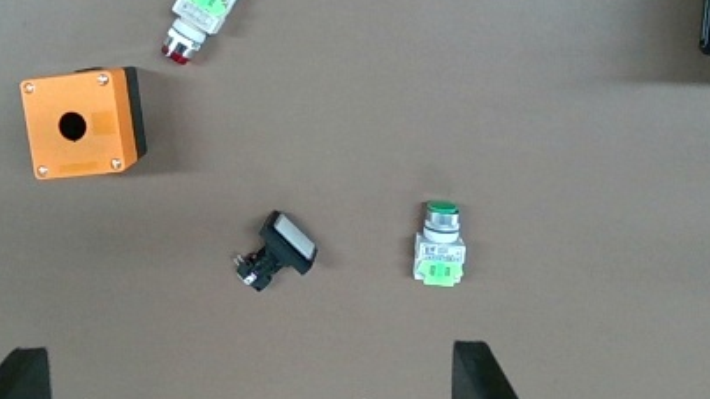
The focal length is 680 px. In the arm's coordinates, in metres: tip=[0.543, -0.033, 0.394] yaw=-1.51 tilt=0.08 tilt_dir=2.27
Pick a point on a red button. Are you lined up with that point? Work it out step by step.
Red button: pixel (201, 6)
Going straight down, the gripper lands at: (318, 109)
Gap right in the picture ~ -0.089 m
Gap up in the picture ~ 0.087 m
Picture right, in the arm's axes = (cos(yaw), sin(yaw)) = (cos(-1.51), sin(-1.51)) = (0.061, -0.998)
Picture up, in the arm's axes = (-sin(yaw), cos(yaw)) = (0.998, 0.061)
Move = gap right * picture right + gap up * picture up = -0.089 * (0.061, -0.998) + 0.087 * (0.998, 0.061) = (0.081, 0.094) m
New position = tip + move = (0.543, -0.033) + (0.081, 0.094) = (0.624, 0.061) m
Length of the move = sqrt(0.081**2 + 0.094**2) = 0.124 m
Lined up (within 0.02 m)? 0.124 >= 0.02, so no
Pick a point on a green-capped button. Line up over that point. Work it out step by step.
Green-capped button: pixel (438, 246)
Going straight down, the gripper lands at: (318, 109)
Gap right in the picture ~ 0.096 m
Gap up in the picture ~ -0.109 m
Picture right, in the arm's axes = (cos(yaw), sin(yaw)) = (cos(-1.51), sin(-1.51)) = (0.061, -0.998)
Picture up, in the arm's axes = (-sin(yaw), cos(yaw)) = (0.998, 0.061)
Move = gap right * picture right + gap up * picture up = 0.096 * (0.061, -0.998) + (-0.109) * (0.998, 0.061) = (-0.103, -0.102) m
New position = tip + move = (0.543, -0.033) + (-0.103, -0.102) = (0.440, -0.135) m
Length of the move = sqrt((-0.103)**2 + (-0.102)**2) = 0.145 m
Lined up to begin with (within 0.02 m)? 0.145 >= 0.02, so no
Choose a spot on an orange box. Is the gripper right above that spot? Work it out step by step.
Orange box: pixel (81, 123)
Going straight down, the gripper lands at: (318, 109)
Gap right in the picture ~ -0.179 m
Gap up in the picture ~ -0.001 m
Picture right, in the arm's axes = (cos(yaw), sin(yaw)) = (cos(-1.51), sin(-1.51)) = (0.061, -0.998)
Picture up, in the arm's axes = (-sin(yaw), cos(yaw)) = (0.998, 0.061)
Move = gap right * picture right + gap up * picture up = -0.179 * (0.061, -0.998) + (-0.001) * (0.998, 0.061) = (-0.012, 0.179) m
New position = tip + move = (0.543, -0.033) + (-0.012, 0.179) = (0.531, 0.146) m
Length of the move = sqrt((-0.012)**2 + 0.179**2) = 0.179 m
Lined up (within 0.02 m)? 0.179 >= 0.02, so no
